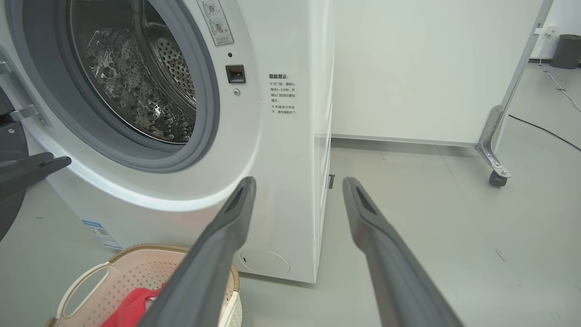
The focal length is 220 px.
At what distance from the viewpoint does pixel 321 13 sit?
0.743 feet

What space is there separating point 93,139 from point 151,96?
27.0cm

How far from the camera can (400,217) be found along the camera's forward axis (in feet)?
2.139

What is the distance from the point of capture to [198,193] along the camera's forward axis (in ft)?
1.291

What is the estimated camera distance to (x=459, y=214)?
64.6cm

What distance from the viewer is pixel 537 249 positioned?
1.741ft

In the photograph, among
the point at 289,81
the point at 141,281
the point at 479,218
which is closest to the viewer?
the point at 289,81

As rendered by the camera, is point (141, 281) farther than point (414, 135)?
No

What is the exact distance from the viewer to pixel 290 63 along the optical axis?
220 millimetres

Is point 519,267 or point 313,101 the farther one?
point 519,267

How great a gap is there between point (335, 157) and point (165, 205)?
0.666m

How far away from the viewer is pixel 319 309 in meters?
0.457

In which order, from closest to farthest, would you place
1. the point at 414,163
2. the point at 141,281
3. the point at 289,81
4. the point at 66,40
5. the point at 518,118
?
the point at 289,81 < the point at 66,40 < the point at 141,281 < the point at 414,163 < the point at 518,118

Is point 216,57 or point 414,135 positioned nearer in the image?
point 216,57

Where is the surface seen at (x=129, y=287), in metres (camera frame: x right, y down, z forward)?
(-0.326, 0.255, 0.445)

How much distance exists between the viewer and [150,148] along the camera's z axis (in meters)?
0.411

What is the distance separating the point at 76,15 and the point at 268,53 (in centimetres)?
38.0

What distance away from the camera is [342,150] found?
965 mm

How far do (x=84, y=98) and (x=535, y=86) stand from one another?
2425 mm

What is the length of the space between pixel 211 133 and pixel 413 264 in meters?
0.295

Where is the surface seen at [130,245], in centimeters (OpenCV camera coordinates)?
(-39.2, 20.5, 54.1)

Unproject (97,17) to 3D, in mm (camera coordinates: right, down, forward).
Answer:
(-384, -290, 426)

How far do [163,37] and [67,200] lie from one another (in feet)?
1.535
